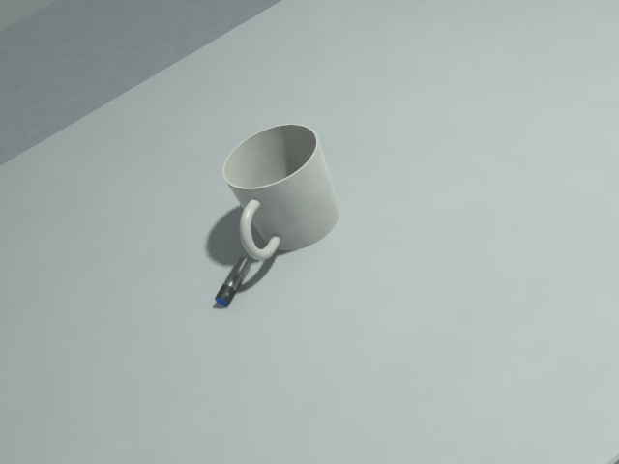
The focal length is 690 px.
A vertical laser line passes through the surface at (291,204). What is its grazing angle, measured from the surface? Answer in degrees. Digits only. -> 4
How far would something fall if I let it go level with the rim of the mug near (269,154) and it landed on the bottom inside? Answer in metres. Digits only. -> 0.084
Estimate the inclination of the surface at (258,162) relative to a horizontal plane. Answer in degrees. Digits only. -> 86
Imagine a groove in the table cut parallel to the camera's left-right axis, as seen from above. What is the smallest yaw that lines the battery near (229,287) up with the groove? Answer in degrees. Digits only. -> 67
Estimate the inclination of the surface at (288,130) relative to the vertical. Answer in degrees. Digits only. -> 4
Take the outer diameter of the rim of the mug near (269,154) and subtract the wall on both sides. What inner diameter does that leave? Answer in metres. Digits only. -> 0.091
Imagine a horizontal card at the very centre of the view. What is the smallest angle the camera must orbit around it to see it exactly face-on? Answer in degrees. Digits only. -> 51
